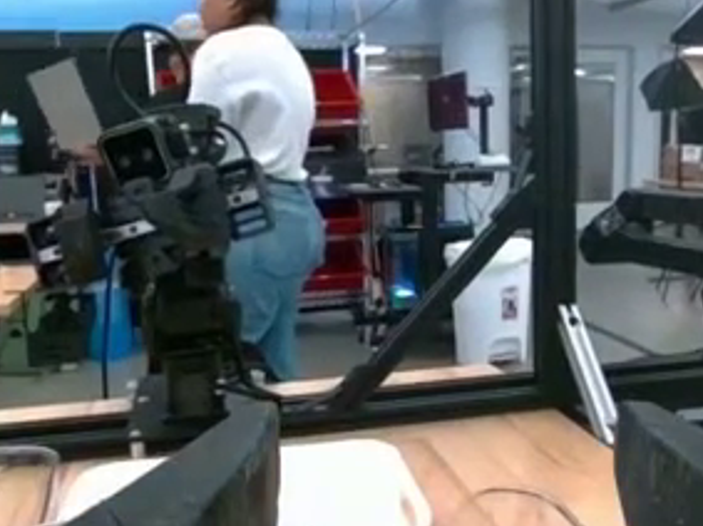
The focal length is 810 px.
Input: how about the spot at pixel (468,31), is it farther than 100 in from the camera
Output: yes
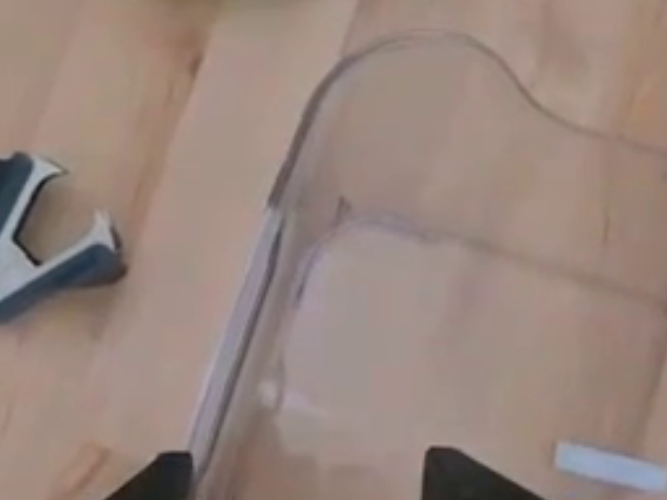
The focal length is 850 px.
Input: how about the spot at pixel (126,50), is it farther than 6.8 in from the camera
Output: yes
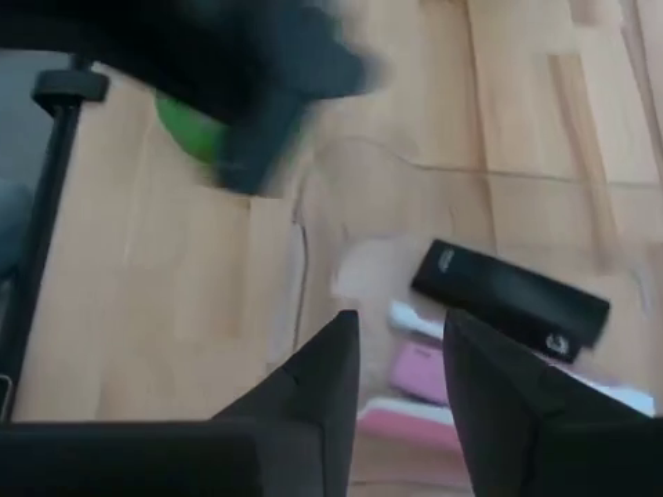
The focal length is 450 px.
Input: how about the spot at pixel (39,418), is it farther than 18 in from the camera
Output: no
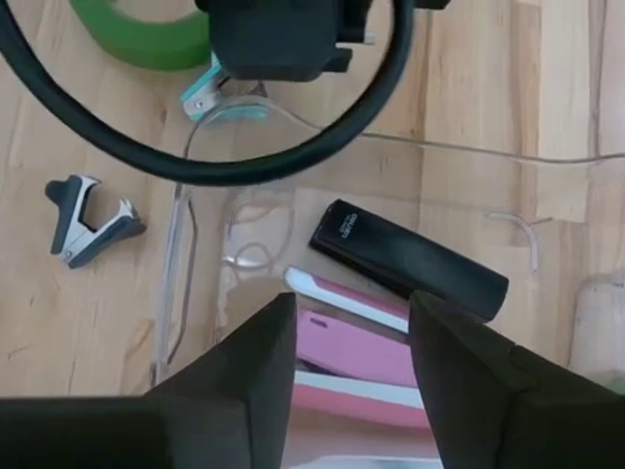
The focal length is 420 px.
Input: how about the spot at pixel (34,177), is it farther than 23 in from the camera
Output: no
